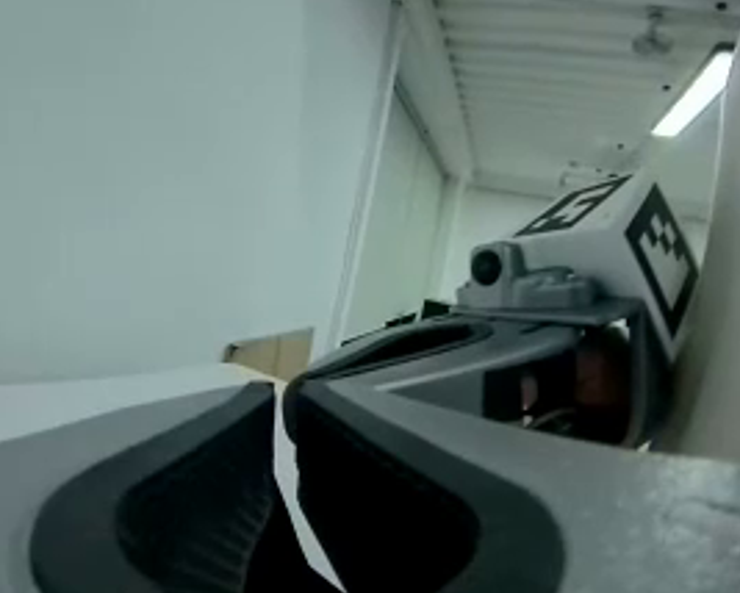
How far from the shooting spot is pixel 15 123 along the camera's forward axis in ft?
1.525

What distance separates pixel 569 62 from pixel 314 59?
204.4 cm

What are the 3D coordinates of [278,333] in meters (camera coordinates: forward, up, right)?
(1.481, -0.138, -0.316)

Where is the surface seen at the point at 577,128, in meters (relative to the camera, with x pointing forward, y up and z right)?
(3.306, 1.342, 1.840)

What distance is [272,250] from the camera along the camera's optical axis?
51.95 inches

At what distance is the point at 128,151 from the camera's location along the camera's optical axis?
694 mm

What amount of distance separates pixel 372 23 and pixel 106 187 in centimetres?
155.5

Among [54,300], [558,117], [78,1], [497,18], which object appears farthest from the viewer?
[558,117]

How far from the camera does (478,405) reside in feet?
0.468

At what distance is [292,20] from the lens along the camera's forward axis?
1.083m

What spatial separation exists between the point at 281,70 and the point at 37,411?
1067mm

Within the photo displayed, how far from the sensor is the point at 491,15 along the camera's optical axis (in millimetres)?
2090

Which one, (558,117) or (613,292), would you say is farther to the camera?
(558,117)

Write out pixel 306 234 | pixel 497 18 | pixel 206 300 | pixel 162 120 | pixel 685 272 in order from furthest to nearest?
pixel 497 18
pixel 306 234
pixel 206 300
pixel 162 120
pixel 685 272

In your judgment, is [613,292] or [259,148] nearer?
[613,292]

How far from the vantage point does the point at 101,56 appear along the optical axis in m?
0.563

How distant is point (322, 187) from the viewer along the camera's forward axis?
61.00 inches

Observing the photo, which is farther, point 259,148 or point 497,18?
point 497,18

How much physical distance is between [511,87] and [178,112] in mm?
2838

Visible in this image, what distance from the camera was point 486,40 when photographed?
236.0cm

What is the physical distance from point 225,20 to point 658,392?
3.507 feet

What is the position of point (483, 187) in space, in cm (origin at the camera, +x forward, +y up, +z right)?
(458.0, 117.6, 129.5)

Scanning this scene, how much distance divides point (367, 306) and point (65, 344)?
2457 millimetres
